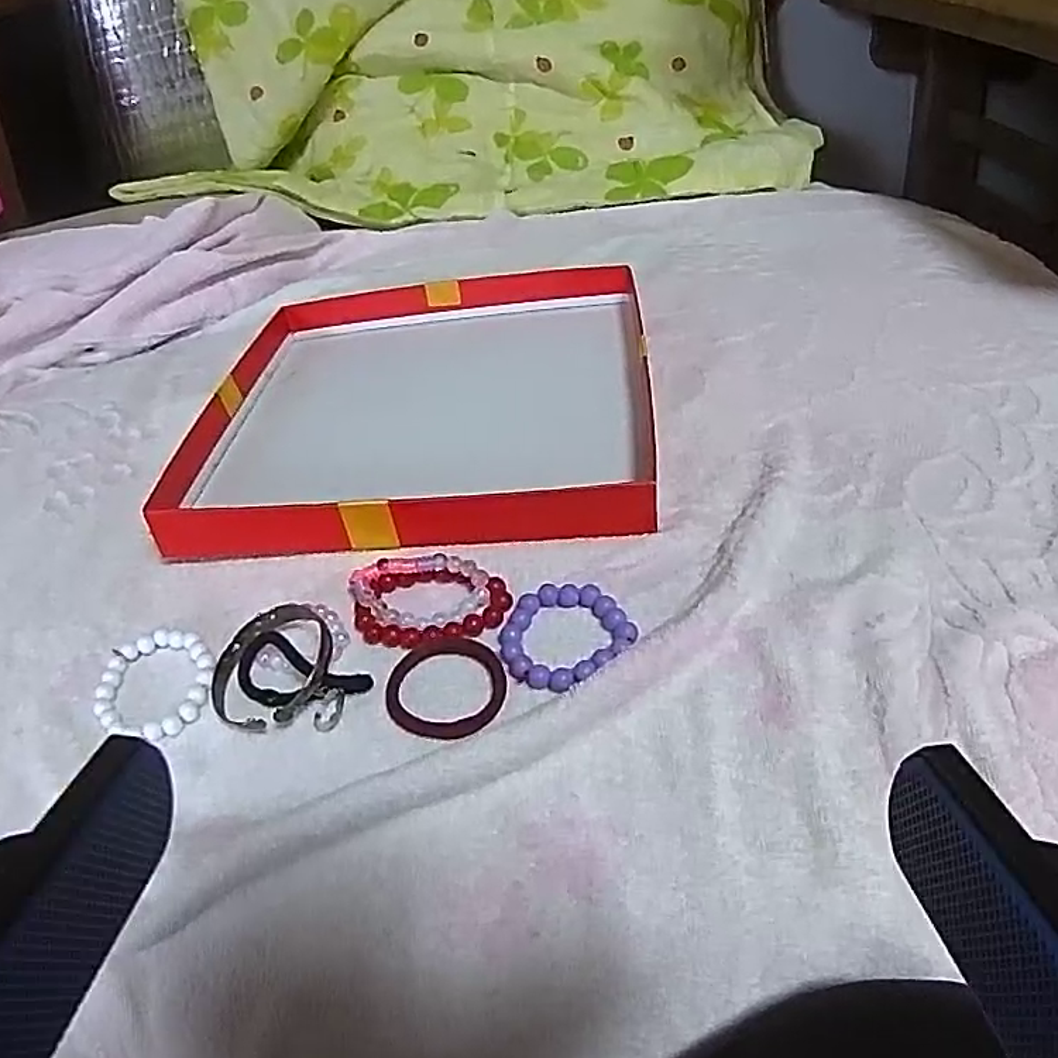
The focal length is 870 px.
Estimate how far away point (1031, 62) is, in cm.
98.0
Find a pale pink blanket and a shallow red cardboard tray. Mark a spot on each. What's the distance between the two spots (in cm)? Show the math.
Pale pink blanket: at (89, 295), depth ≈ 74.2 cm
Shallow red cardboard tray: at (364, 518), depth ≈ 41.2 cm
Difference across the image ≈ 39.4 cm
Depth difference = 74.2 − 41.2 = 33.0 cm
Distance = √(difference across the image² + depth difference²) = √(39.4² + 33.0²) = 51.4 cm
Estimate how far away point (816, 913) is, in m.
0.258
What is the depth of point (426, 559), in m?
0.396
